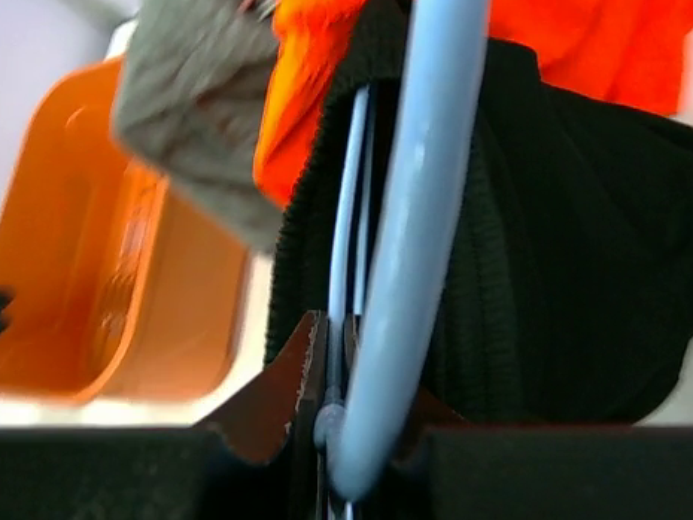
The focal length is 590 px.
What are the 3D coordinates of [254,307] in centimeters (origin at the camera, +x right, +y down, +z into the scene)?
(-10.3, 5.3, 65.0)

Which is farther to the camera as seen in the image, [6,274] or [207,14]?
[6,274]

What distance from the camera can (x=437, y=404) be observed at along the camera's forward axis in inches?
3.39

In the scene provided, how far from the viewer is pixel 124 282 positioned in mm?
756

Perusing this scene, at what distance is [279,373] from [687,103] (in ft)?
1.65

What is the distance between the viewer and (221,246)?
605mm

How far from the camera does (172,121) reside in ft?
1.26

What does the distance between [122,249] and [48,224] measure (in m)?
0.10

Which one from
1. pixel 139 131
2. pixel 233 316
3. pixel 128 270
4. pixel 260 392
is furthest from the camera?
pixel 128 270

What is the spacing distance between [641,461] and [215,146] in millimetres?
402

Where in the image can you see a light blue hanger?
[421, 178]

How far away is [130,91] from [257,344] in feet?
1.12

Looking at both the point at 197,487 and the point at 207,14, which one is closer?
the point at 197,487

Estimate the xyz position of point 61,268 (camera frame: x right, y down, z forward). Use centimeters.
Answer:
(-35.6, 1.1, 72.5)

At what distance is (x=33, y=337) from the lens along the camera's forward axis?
67.6cm

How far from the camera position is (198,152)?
1.326ft

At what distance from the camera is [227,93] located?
1.286 feet

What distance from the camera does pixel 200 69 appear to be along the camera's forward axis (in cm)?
36.7
